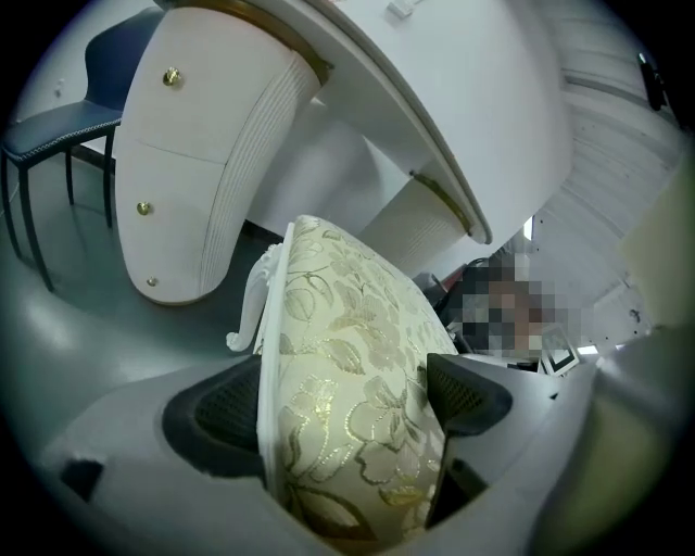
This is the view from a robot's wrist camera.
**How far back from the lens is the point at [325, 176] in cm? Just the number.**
68.1

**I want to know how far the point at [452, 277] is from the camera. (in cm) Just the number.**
145.5

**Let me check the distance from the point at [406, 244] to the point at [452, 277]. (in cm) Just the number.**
125.7

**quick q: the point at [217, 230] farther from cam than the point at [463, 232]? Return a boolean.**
False

